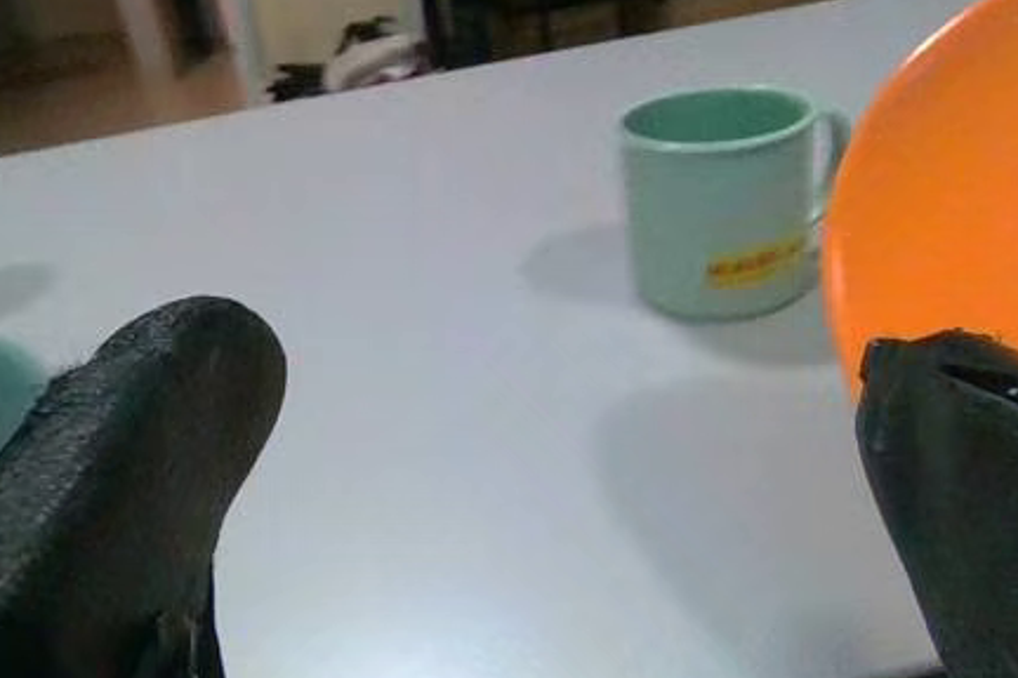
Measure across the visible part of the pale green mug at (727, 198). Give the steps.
True size ≈ 10.3 cm
Edges: (721, 87), (734, 318)
Size in pixels = √((734 - 721)² + (318 - 87)²) = 231 px
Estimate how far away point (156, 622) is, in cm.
7.1
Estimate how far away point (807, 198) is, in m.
0.402
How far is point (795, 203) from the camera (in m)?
0.397
